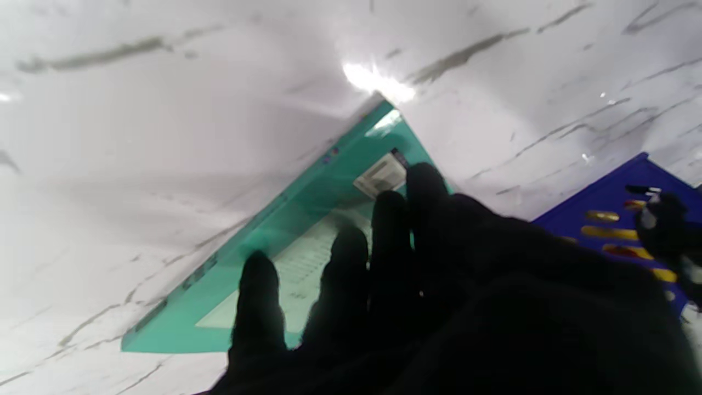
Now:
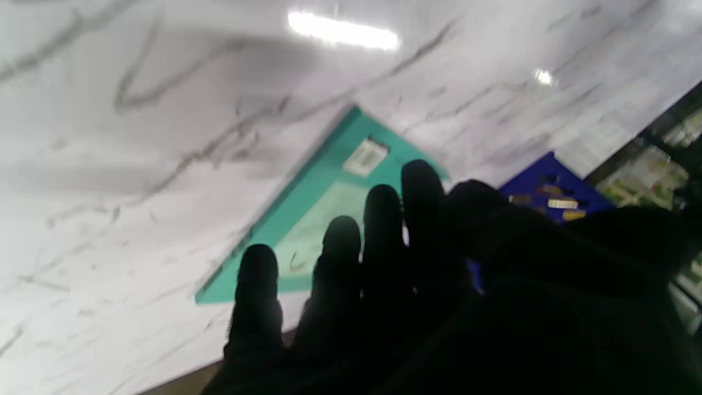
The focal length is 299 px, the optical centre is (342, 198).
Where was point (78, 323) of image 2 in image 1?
out of view
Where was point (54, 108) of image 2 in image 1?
out of view
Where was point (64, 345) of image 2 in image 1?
out of view
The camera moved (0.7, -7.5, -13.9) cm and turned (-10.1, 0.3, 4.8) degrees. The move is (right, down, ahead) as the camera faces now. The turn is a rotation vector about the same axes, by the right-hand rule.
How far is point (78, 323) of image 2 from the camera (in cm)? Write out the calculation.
In image 1: out of view, so can't triangulate
Depth ≈ 16.9 cm
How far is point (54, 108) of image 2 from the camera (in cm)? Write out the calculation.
In image 1: out of view, so can't triangulate
Depth ≈ 9.3 cm
